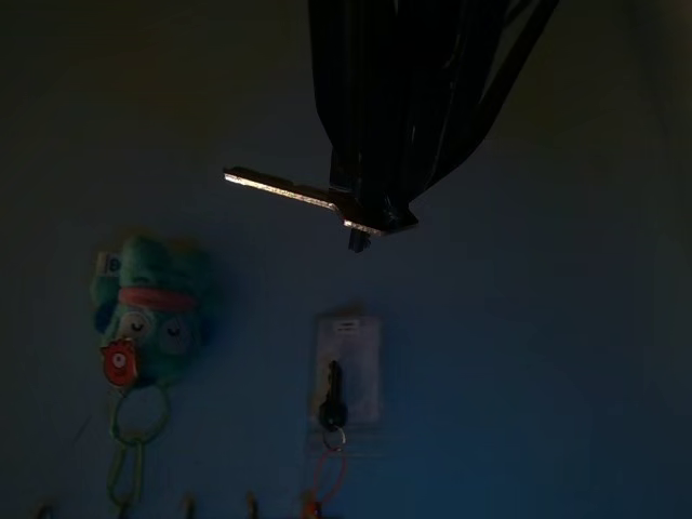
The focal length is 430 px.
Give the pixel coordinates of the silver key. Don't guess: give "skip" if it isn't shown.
<283, 188>
